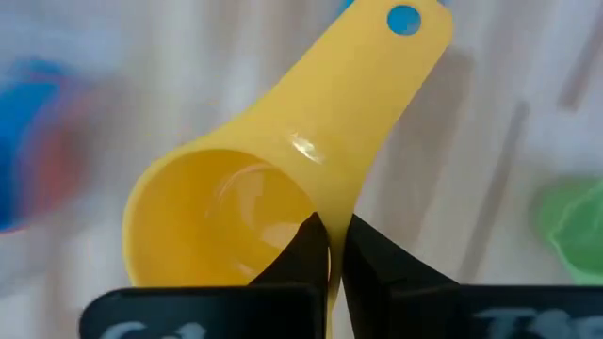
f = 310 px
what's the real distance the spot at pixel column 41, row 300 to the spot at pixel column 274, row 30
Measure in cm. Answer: 34.3 centimetres
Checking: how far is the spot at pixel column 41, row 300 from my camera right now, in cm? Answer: 30.1 centimetres
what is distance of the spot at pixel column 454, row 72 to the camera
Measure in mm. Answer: 236 millimetres
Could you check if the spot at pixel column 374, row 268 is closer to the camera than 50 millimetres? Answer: Nope
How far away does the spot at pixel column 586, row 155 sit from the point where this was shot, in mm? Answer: 245 millimetres
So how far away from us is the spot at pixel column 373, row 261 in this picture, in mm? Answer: 69 millimetres
